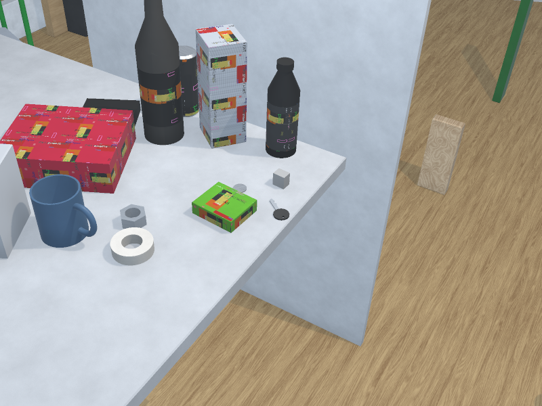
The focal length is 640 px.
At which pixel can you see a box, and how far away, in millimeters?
(224, 206), 1036 millimeters

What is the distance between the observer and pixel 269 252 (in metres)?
1.022

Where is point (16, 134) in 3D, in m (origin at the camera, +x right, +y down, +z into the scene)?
(-0.441, -0.119, 1.107)

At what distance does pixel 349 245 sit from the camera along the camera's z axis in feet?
5.755

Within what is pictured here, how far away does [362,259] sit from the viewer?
1757 mm

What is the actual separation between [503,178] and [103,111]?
76.96 inches

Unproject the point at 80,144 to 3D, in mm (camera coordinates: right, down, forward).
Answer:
(-324, -100, 1090)

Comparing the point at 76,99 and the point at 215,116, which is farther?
the point at 76,99

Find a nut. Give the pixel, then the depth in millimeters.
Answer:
(132, 213), 1040 millimeters

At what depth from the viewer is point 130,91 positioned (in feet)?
4.456

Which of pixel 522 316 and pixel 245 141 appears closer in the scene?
pixel 245 141

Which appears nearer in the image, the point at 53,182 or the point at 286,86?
the point at 53,182

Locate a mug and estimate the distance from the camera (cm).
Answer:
(62, 216), 94.9 cm

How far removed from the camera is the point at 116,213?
1.052 meters

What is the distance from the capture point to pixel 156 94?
44.79 inches

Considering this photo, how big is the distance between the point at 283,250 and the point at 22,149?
3.205ft

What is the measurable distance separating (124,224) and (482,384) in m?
1.307

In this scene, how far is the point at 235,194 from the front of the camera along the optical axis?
1061 millimetres

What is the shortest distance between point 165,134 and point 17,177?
0.986ft

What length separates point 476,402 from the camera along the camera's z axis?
1.825 meters
